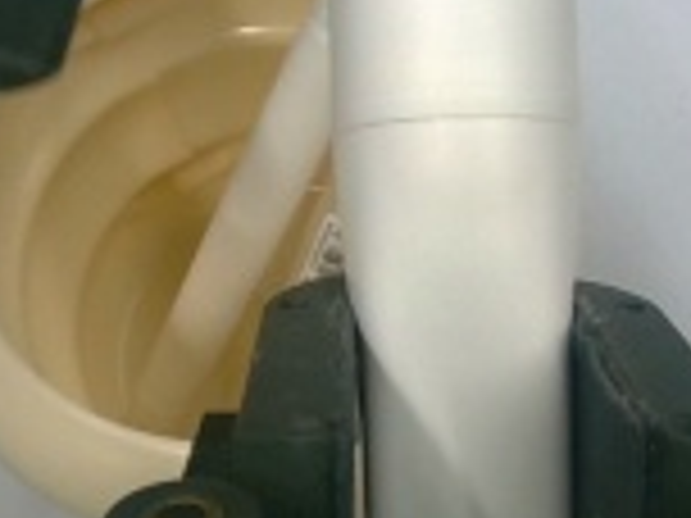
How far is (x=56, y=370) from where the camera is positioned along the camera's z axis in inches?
7.46

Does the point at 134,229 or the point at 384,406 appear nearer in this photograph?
the point at 384,406

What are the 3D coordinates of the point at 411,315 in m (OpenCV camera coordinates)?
(0.006, 0.005, 0.093)

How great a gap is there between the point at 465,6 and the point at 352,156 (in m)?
0.02

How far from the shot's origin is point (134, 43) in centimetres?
17.9

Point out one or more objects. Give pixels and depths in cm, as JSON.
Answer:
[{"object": "white tube", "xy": [452, 215], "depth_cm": 9.2}, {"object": "cream cup", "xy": [65, 215], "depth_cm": 19.2}]

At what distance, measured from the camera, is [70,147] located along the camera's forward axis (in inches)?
7.24

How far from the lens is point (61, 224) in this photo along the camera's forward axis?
0.625 ft

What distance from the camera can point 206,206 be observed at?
0.765 ft

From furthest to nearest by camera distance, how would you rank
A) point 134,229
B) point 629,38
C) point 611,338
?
point 629,38, point 134,229, point 611,338

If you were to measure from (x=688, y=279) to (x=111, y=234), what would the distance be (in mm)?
134

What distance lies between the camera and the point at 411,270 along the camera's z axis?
3.68 inches

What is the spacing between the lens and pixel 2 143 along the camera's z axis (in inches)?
6.30

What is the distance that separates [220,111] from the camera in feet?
0.68

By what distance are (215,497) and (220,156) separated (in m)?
0.15

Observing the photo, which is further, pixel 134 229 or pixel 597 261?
pixel 597 261

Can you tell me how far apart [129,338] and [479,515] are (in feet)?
0.48

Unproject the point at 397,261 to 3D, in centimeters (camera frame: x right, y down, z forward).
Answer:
(0.5, 0.0, 9.4)
